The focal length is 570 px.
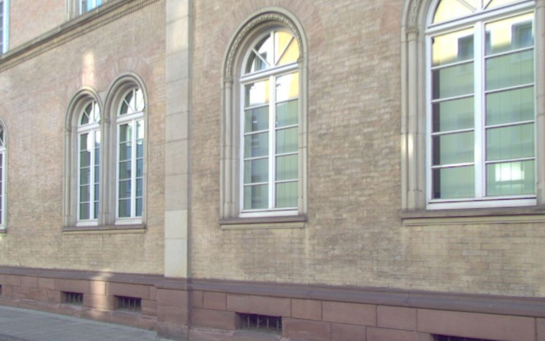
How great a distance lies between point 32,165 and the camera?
41.5 ft

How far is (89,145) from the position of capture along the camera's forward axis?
11477mm

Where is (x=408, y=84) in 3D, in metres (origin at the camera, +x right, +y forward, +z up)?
(1.51, 6.75, 0.92)

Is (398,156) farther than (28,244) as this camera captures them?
No

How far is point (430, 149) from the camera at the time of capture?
6723mm

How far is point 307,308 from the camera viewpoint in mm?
7166

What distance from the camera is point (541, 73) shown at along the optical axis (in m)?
6.01

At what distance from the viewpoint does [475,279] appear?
6.07 m

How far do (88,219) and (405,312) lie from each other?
7.77 m

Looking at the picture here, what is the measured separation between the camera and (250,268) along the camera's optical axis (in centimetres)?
793

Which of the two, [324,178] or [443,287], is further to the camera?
[324,178]

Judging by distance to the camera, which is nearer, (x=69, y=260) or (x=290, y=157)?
(x=290, y=157)

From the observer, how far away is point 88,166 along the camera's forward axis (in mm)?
12202

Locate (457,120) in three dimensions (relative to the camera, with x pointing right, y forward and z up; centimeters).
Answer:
(217, 710, 56)

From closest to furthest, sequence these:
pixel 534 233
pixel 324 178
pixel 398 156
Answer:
pixel 534 233 → pixel 398 156 → pixel 324 178

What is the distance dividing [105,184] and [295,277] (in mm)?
4975

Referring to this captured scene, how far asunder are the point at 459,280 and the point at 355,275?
122cm

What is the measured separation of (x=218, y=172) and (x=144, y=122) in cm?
237

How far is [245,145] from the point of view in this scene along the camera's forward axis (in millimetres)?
8589

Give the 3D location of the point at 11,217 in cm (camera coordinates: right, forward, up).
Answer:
(-621, 1306, -106)

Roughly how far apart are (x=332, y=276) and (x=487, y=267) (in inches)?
72.8

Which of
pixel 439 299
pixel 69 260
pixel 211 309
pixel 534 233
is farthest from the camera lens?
pixel 69 260

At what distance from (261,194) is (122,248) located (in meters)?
3.15
